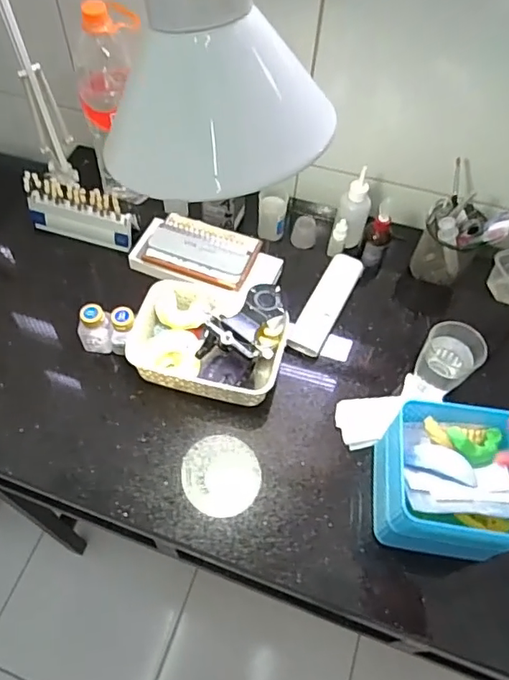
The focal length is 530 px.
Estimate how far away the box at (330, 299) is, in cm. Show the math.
Edge pixels: (350, 256), (299, 352)
Actual size ~ 15.8 cm
Apparent size = sqrt((350 - 299)**2 + (352 - 256)**2) = 109 px
Distance from the camera = focal length * actual size / apparent size = 530 * 15.8 / 109 = 76.8 cm
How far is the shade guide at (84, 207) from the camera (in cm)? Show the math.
Edge pixels: (25, 195), (133, 224)
Actual size ~ 17.5 cm
Apparent size = sqrt((133 - 25)**2 + (224 - 195)**2) = 112 px
Distance from the camera = focal length * actual size / apparent size = 530 * 17.5 / 112 = 82.8 cm
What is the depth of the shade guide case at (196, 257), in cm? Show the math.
Edge pixels: (139, 239), (277, 279)
Actual size ~ 21.4 cm
Apparent size = sqrt((277 - 139)**2 + (279 - 239)**2) = 144 px
Distance from the camera = focal length * actual size / apparent size = 530 * 21.4 / 144 = 78.8 cm
